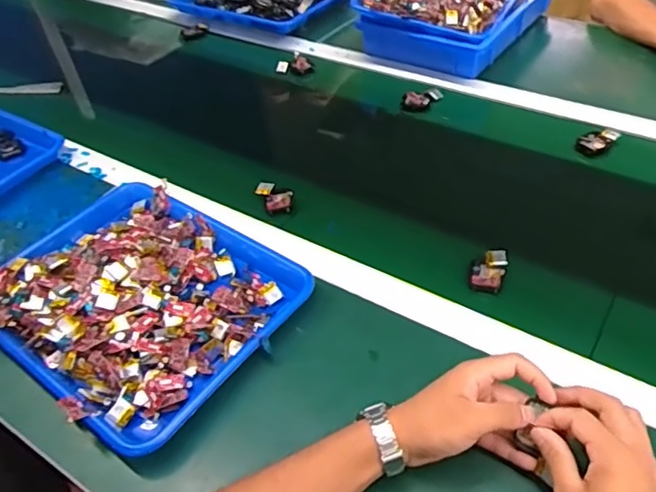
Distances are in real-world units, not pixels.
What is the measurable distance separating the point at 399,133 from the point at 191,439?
105.0 cm

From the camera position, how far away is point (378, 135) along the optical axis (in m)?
1.455

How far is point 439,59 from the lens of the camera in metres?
0.904

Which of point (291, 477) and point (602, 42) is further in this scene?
point (602, 42)

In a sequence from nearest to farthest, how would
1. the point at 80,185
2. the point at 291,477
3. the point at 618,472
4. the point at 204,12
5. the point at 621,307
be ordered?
1. the point at 618,472
2. the point at 291,477
3. the point at 621,307
4. the point at 80,185
5. the point at 204,12

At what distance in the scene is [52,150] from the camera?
32.85 inches

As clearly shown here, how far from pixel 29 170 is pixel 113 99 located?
907mm

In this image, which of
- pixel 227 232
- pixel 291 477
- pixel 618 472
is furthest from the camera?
pixel 227 232

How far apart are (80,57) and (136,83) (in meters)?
0.220

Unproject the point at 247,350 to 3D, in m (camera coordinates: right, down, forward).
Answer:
(-0.077, 0.100, 0.551)

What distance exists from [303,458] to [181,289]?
266mm

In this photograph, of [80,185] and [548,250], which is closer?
[80,185]

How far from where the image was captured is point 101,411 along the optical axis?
0.533 meters

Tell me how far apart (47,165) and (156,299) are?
0.340 meters

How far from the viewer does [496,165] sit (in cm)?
133.4

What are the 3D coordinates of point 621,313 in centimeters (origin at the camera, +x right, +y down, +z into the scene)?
(29.9, 6.9, 55.8)

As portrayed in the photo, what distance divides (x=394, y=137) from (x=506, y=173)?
29.6cm

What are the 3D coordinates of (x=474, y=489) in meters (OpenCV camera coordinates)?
(0.119, 0.199, 0.456)

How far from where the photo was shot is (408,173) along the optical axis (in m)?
1.448

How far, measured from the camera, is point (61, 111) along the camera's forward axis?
153.8cm

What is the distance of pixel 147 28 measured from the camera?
133.1 cm

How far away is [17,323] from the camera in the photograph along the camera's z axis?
60.4 cm

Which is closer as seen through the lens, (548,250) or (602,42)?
(602,42)
